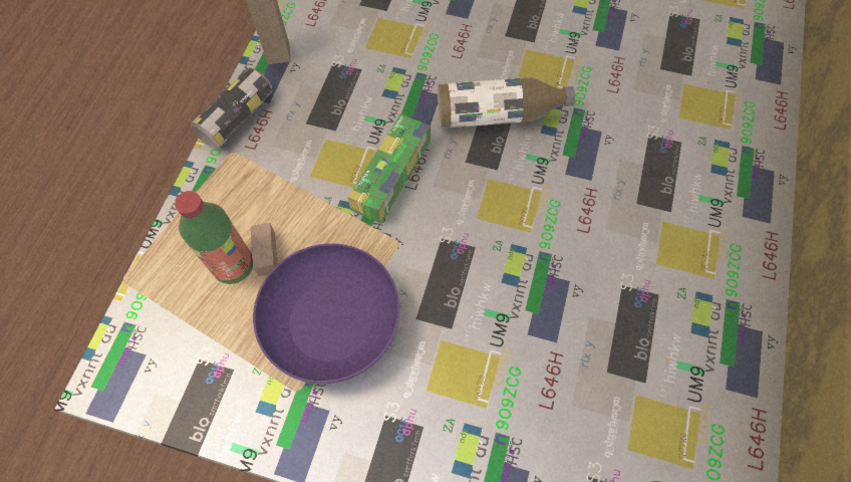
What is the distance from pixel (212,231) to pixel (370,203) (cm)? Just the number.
22.6
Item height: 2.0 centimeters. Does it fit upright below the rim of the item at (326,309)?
yes
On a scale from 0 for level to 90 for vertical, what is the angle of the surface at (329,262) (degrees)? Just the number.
43
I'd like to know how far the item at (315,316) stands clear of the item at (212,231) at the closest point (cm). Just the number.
4.6
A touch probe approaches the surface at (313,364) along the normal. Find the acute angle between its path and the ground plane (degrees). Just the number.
60
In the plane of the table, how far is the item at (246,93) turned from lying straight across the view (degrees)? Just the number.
56
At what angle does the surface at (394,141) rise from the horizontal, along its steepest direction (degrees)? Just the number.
0
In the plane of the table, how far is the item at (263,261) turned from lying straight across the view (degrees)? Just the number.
80
